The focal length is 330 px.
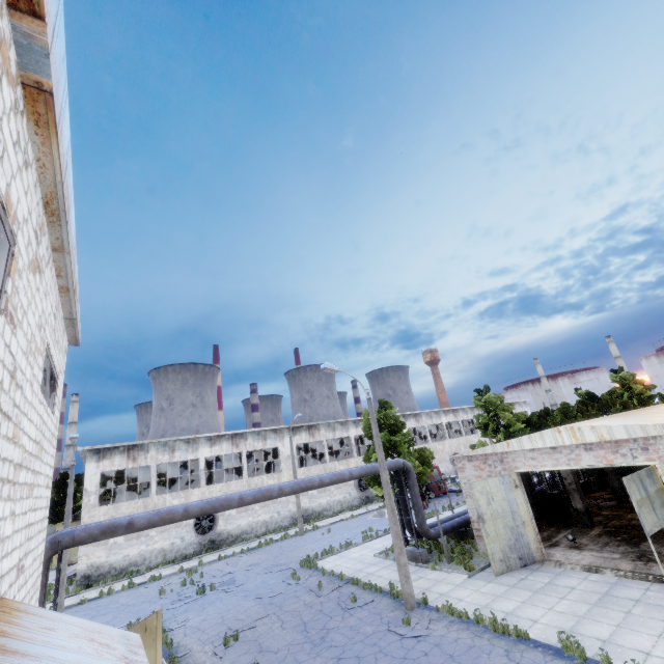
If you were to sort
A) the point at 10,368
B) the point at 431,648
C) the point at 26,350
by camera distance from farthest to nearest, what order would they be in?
the point at 431,648
the point at 26,350
the point at 10,368

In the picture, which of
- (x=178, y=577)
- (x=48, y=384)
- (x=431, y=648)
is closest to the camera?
(x=48, y=384)

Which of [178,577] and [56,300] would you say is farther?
[178,577]

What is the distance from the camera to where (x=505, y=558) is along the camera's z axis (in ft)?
49.5

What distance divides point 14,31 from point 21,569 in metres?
8.13

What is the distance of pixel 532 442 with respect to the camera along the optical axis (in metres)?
16.0

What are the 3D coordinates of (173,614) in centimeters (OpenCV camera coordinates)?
(-812, 1450, 1703)

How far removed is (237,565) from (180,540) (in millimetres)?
7819

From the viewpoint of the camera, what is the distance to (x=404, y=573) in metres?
13.7

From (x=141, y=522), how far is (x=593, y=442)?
1846 centimetres

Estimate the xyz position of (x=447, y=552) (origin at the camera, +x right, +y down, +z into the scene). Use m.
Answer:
(6.09, 11.61, 17.48)

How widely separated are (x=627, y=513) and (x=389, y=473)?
571 inches

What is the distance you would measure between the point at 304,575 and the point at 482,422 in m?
19.9

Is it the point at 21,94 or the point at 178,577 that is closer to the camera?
the point at 21,94

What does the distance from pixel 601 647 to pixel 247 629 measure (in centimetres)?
1267

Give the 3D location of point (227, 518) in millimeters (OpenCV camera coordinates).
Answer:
(-9711, 17345, 30922)

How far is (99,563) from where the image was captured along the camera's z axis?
25.2m

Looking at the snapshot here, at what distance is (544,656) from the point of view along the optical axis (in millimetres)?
9477

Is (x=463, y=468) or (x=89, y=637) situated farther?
(x=463, y=468)

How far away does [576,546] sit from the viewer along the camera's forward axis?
54.2 ft

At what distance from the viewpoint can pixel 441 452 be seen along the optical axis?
161 feet

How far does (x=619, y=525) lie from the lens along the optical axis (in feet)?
60.0

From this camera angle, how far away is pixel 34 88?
4.02m
